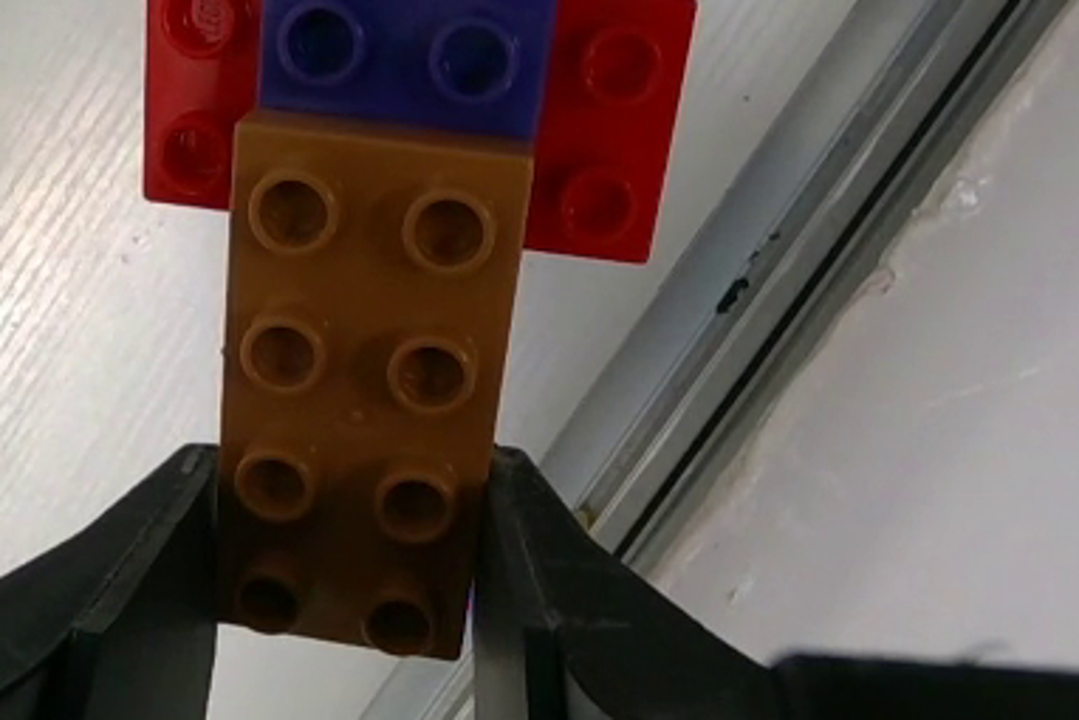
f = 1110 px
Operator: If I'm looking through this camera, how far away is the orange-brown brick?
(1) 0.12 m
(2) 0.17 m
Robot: (1) 0.12 m
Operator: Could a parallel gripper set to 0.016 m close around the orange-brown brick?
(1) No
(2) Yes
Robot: (1) No
